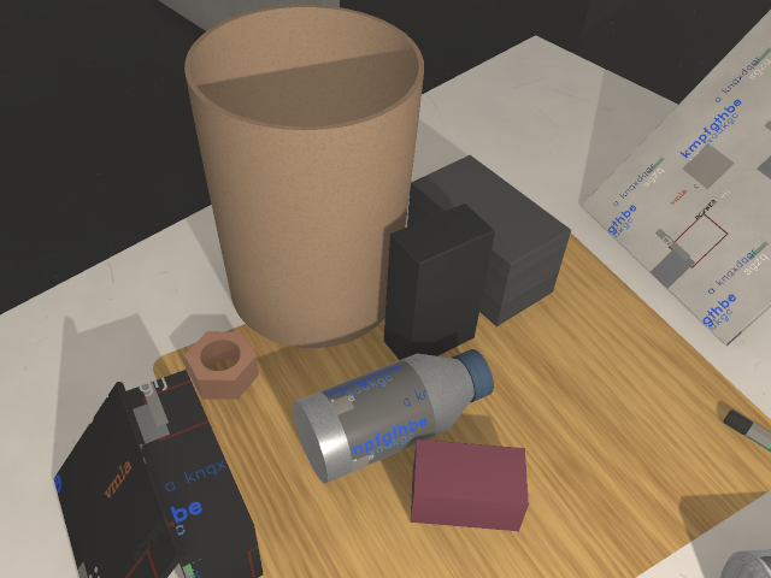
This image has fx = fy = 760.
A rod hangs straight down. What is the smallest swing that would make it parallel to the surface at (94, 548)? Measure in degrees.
about 38 deg
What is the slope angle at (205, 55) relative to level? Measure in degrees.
about 89 deg
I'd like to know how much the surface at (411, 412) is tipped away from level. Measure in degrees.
about 45 deg
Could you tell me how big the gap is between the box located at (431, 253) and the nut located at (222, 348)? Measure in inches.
about 3.4 inches
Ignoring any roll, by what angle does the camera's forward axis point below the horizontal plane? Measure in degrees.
about 47 deg
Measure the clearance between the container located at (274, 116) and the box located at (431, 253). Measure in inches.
about 0.4 inches
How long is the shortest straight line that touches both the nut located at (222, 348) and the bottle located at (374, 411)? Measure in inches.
about 1.7 inches
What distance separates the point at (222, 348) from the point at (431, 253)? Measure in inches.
about 6.1 inches
